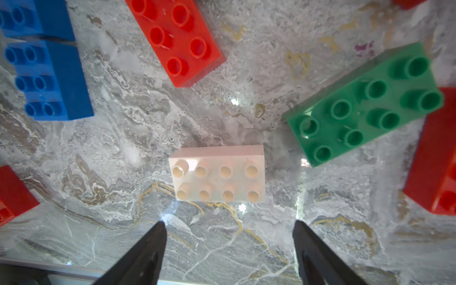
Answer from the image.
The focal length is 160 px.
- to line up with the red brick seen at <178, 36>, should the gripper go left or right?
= left
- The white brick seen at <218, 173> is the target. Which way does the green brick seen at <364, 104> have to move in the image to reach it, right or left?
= left
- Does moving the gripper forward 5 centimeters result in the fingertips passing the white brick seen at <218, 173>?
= yes
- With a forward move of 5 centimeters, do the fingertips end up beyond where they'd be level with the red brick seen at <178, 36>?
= yes
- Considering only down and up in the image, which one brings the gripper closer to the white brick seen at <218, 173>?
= up
